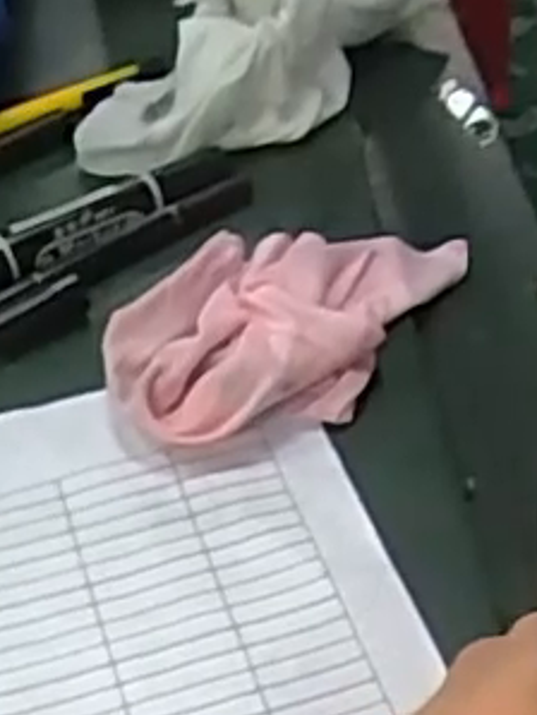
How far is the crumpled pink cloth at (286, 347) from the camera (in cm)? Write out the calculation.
Endpoints: (118, 432), (467, 246)
Actual size ≈ 13.0 cm
Size in pixels = √((467 − 118)² + (432 − 246)²) = 395 px
Focal length ≈ 1330 px
Depth = focal length × actual size ÷ size in pixels = 1330 × 13.0 ÷ 395 = 43.8 cm
